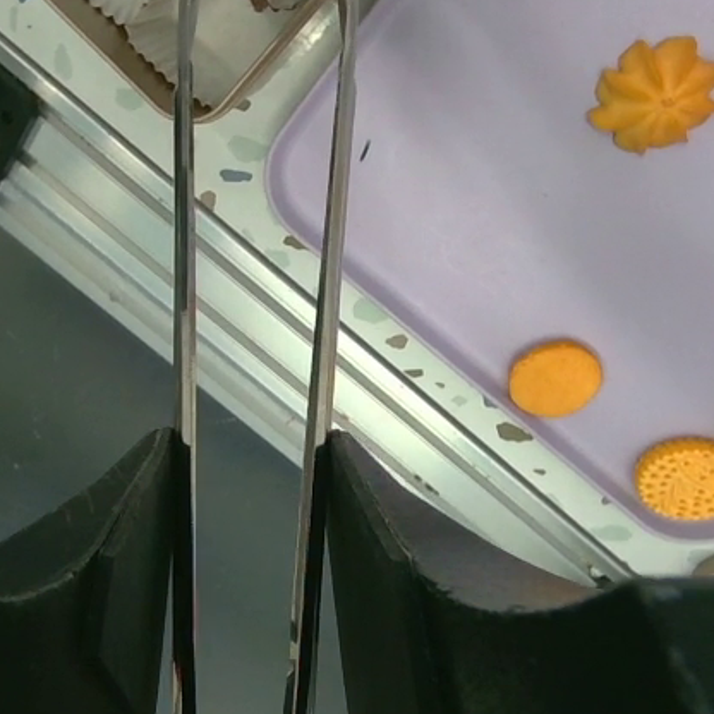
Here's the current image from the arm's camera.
Suppose a fan blew on the orange cookie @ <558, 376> from the side that faces away from the centre of the picture. Which way would it get pushed, left or right?
left
Suppose a fan blew on the purple tray @ <508, 230> from the side that faces the centre of the picture. Which way would it get pushed, right or left?
right
